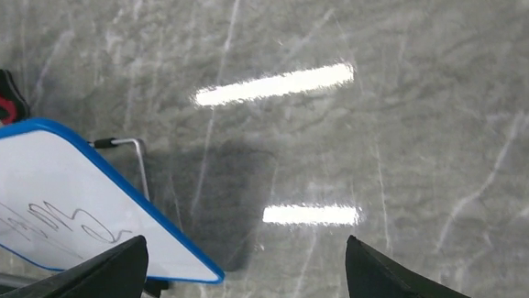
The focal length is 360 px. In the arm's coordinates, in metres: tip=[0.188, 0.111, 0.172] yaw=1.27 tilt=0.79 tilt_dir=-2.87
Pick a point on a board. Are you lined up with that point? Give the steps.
Board: pixel (39, 193)
Where the gripper would land, going straight down: (350, 182)
Offset right in the image ~ -0.208 m
Offset up in the image ~ -0.007 m
Image right, in the arm's axes = (cos(yaw), sin(yaw)) = (cos(1.27), sin(1.27)) = (0.296, 0.955)
Image up, in the arm's axes = (-sin(yaw), cos(yaw)) = (-0.955, 0.296)
Move = offset right * image right + offset up * image up = -0.208 * (0.296, 0.955) + (-0.007) * (-0.955, 0.296) = (-0.055, -0.201) m
New position = tip + move = (0.188, 0.111) + (-0.055, -0.201) = (0.133, -0.090) m
Length of the move = sqrt((-0.055)**2 + (-0.201)**2) = 0.208 m
Lined up (within 0.02 m)? 0.208 >= 0.02, so no
